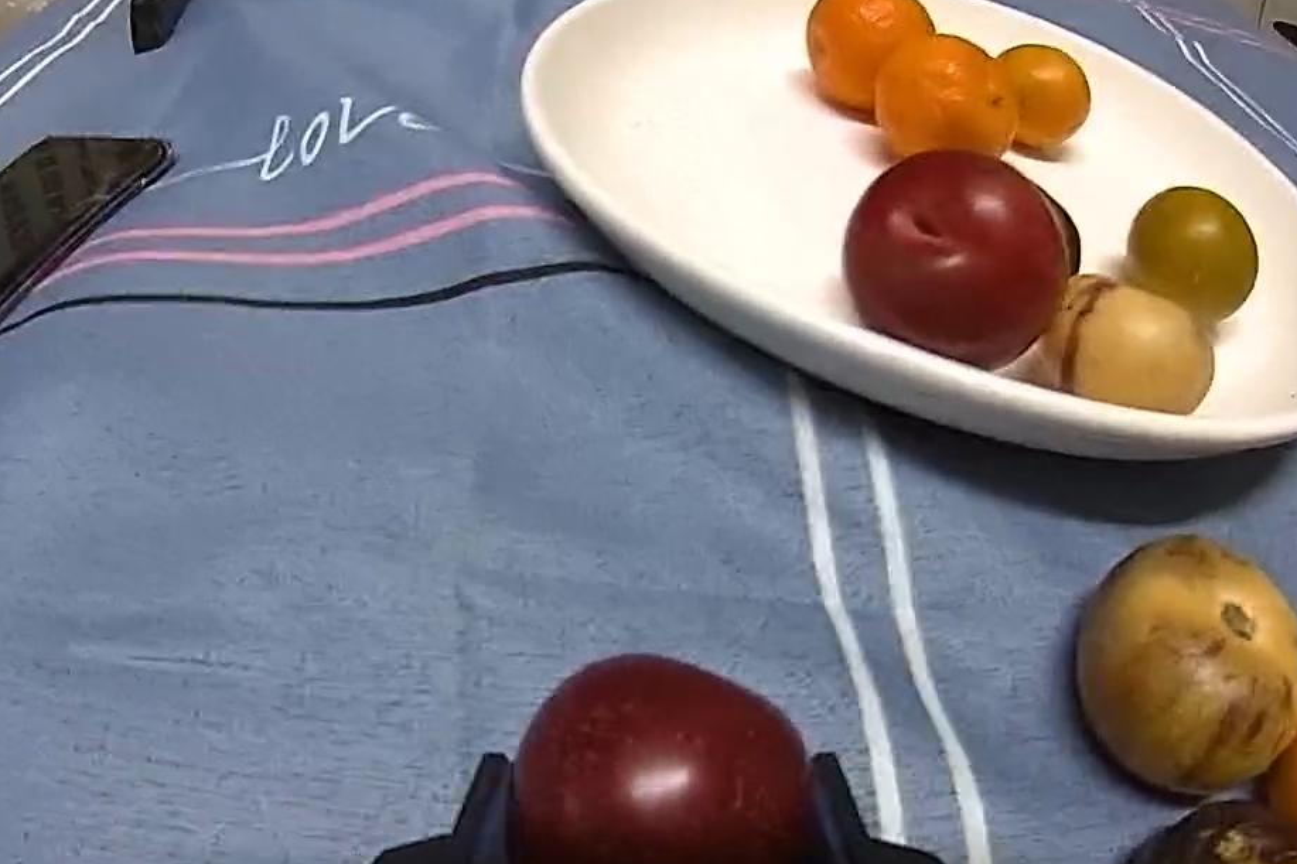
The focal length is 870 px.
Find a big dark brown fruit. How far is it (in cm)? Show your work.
Location: (658, 782)
Edges: (512, 796), (809, 819)
Apparent span = sqrt((809 - 512)^2 + (819 - 796)^2) = 298 px
Actual span ≈ 3.6 cm
Distance from the camera = focal length * actual span / apparent span = 870 * 3.6 / 298 = 10.5 cm
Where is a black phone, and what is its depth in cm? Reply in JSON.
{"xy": [70, 170], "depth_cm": 21.9}
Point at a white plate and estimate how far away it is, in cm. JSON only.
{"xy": [673, 112], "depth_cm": 24.2}
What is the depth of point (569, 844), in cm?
9.6
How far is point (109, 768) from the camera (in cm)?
12.0
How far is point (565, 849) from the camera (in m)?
0.096
